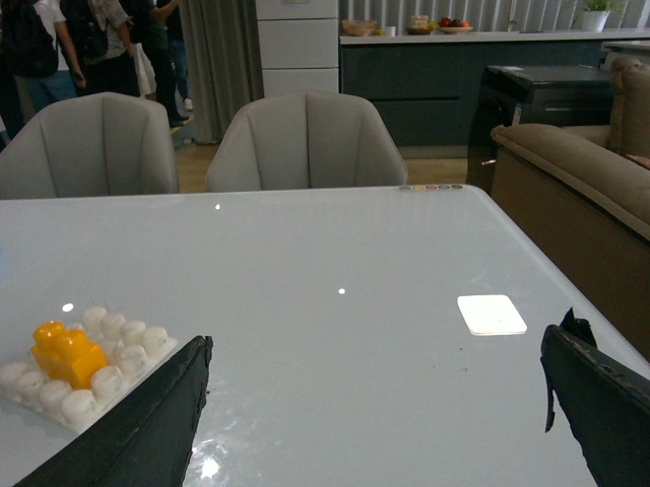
- How wide is the block located at (x=68, y=353) from the gripper's point of view?
- approx. 7.0 centimeters
